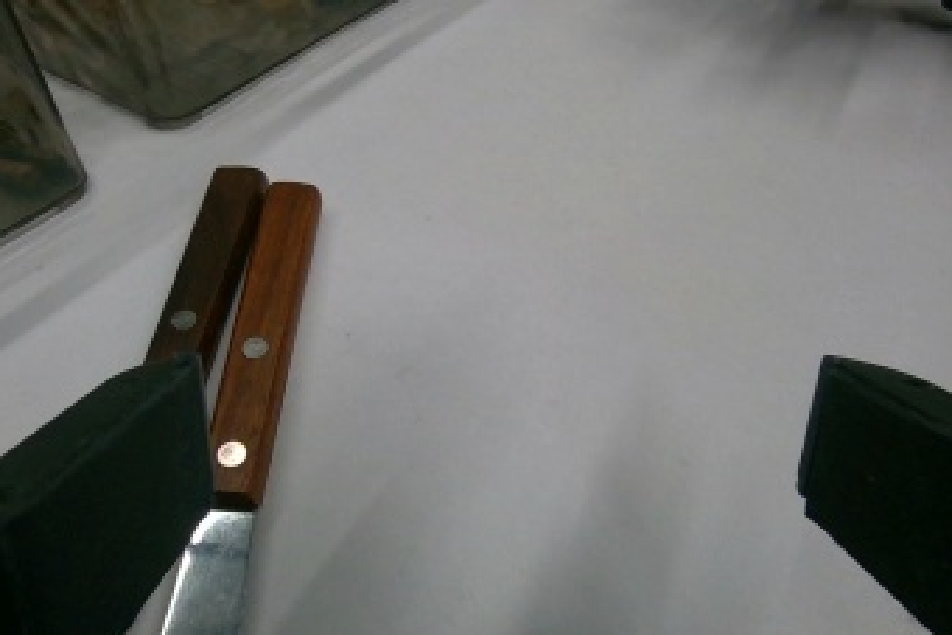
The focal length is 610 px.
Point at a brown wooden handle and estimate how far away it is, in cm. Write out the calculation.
Pixel: (259, 351)
Edges: (234, 340), (289, 350)
Span in pixels = sqrt((289 - 234)**2 + (350 - 340)**2) = 56 px
Actual span ~ 1.3 cm
Depth = focal length * actual span / span in pixels = 610 * 1.3 / 56 = 14.2 cm
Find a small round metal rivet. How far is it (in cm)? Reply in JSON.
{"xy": [233, 454], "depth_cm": 12.8}
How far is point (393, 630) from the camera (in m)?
0.12
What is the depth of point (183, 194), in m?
0.19
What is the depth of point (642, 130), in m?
0.24
